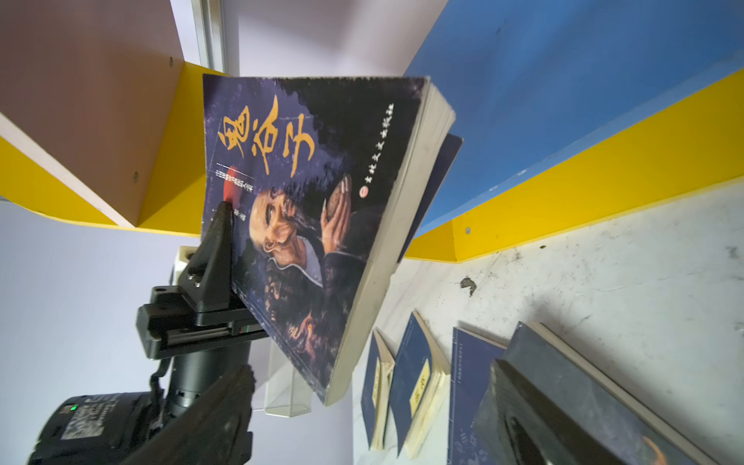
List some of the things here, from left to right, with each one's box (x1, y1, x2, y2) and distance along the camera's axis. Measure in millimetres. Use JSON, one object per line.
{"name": "dark blue book", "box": [361, 329, 395, 450], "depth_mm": 557}
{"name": "dark blue book", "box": [389, 311, 450, 459], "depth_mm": 431}
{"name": "dark blue book", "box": [447, 327, 505, 465], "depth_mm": 343}

